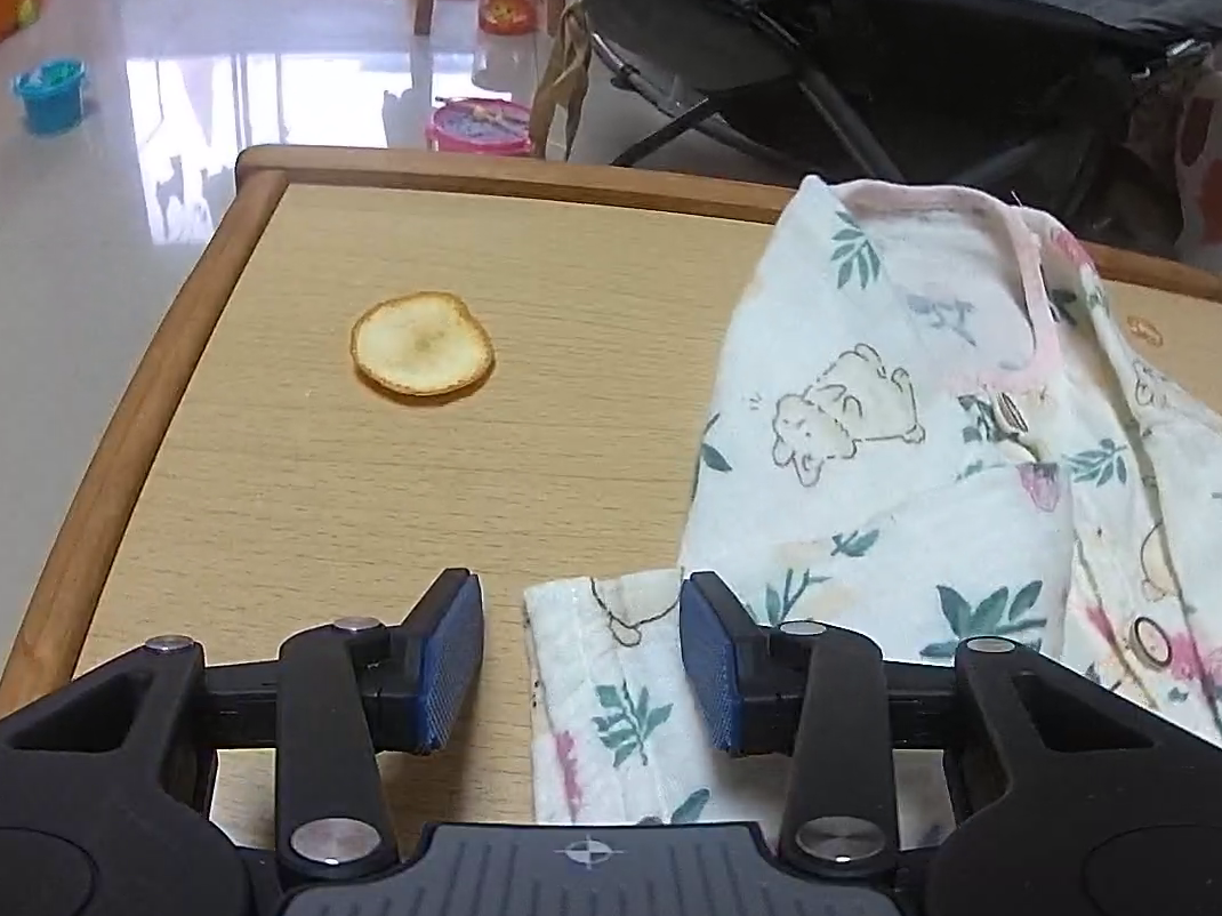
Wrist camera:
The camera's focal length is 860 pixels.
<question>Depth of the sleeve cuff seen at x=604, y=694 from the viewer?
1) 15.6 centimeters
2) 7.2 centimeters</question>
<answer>1</answer>
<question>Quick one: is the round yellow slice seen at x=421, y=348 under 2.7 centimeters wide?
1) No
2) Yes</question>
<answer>1</answer>
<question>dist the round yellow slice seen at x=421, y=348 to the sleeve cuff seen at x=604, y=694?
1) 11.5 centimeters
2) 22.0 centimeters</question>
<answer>1</answer>
